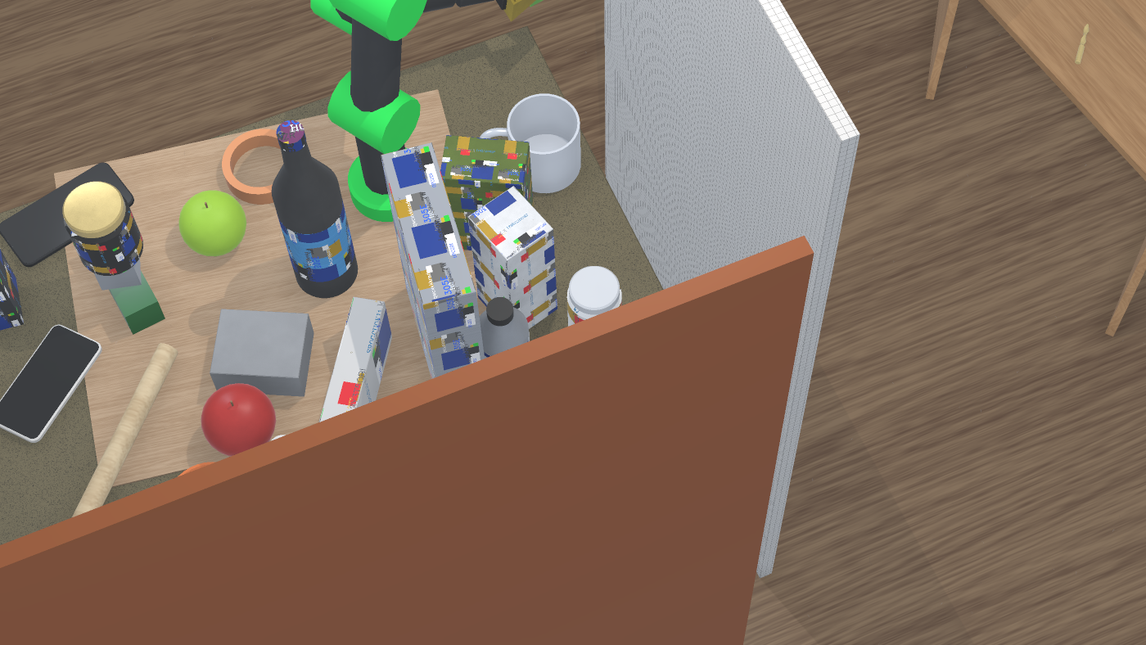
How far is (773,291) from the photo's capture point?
5.881 ft

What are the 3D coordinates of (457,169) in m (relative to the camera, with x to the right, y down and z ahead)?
(-0.133, -0.175, 2.226)

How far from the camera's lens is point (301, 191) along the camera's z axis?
2.15 m

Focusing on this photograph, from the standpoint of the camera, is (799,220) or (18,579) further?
(799,220)

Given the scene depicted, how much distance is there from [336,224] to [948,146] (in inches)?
56.52

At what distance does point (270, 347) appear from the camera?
2247mm

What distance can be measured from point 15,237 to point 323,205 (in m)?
0.45

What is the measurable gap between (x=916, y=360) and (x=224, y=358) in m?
1.30

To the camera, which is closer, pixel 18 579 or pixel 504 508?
pixel 18 579

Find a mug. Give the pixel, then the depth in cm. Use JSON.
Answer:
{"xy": [546, 139], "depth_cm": 243.4}

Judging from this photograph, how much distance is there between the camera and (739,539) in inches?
91.90

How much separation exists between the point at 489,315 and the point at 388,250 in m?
0.27

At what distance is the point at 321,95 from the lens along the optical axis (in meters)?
3.38

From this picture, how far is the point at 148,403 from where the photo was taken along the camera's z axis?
2.25m

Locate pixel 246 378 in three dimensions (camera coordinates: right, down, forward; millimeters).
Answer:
(-376, 65, 2238)

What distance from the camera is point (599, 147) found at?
10.899ft

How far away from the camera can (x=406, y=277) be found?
225.1 centimetres

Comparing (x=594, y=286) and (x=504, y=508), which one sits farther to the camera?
(x=594, y=286)
